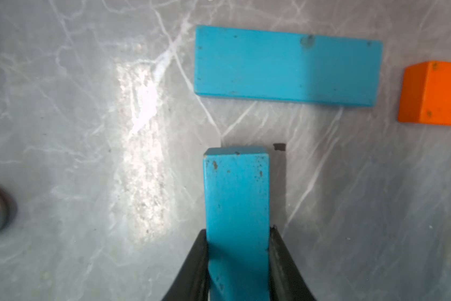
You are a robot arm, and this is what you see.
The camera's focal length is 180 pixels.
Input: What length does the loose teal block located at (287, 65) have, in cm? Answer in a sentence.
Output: The span of the loose teal block located at (287, 65) along its longest direction is 8.8 cm.
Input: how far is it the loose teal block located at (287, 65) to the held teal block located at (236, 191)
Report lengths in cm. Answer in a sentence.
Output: The segment joining the loose teal block located at (287, 65) and the held teal block located at (236, 191) has a length of 5.9 cm.
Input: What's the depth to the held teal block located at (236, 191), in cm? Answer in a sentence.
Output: The held teal block located at (236, 191) lies at roughly 8.0 cm from the camera.
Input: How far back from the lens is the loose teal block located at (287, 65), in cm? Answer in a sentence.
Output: From where the picture was taken, the loose teal block located at (287, 65) is about 8.5 cm away.
